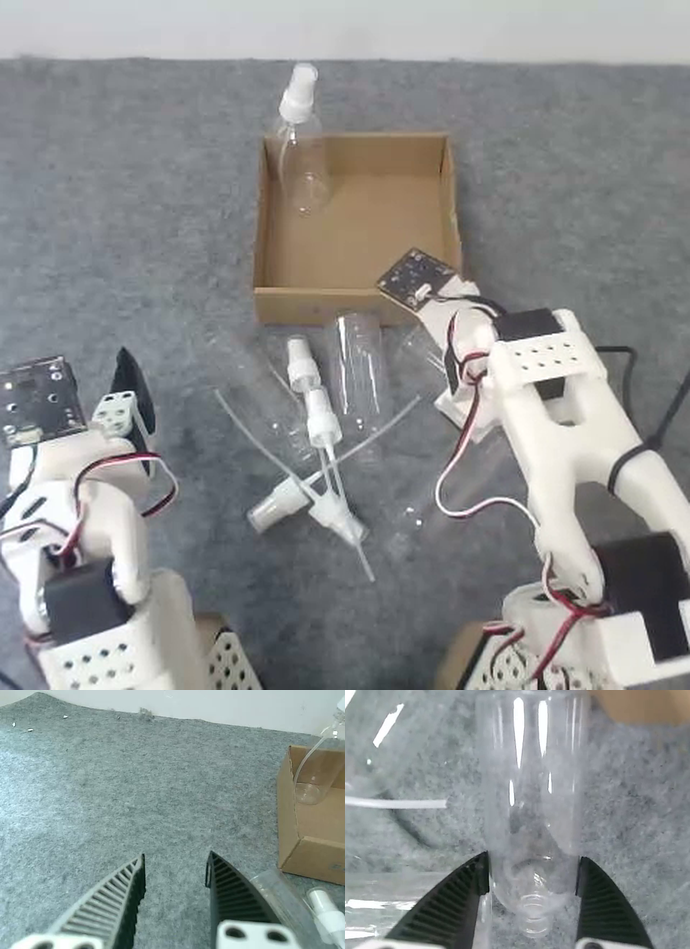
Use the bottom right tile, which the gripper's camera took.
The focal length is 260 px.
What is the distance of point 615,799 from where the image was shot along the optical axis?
13.9cm

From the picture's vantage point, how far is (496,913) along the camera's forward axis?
0.16 meters

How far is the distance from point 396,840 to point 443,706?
0.237ft

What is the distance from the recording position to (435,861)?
0.14 m

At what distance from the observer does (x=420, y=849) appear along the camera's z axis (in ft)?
0.46

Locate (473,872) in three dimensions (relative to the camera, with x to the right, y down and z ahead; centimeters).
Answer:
(-1.9, 2.3, 11.5)

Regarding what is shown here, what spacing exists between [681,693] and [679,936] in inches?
6.23

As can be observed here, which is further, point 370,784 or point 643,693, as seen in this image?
point 370,784

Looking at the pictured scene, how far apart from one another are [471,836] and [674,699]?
0.345 ft

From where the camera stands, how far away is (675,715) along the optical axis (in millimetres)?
81

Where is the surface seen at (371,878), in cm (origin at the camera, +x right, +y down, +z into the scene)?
(-8.0, 3.2, 14.5)

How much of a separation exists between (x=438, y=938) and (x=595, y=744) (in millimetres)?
109

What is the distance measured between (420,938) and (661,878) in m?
0.14

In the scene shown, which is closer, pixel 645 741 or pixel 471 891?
pixel 471 891

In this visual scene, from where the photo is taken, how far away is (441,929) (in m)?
0.09

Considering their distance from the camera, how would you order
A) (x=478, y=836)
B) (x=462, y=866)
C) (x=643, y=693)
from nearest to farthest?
(x=643, y=693)
(x=462, y=866)
(x=478, y=836)

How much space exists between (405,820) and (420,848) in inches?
0.68

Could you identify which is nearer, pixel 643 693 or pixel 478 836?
pixel 643 693

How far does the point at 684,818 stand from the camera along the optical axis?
5.70 inches

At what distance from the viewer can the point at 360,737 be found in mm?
123

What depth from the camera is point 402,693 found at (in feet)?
0.39

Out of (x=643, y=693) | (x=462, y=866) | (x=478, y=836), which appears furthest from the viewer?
(x=478, y=836)

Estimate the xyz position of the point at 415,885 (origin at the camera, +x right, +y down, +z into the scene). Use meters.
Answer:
(-0.057, 0.037, 0.148)
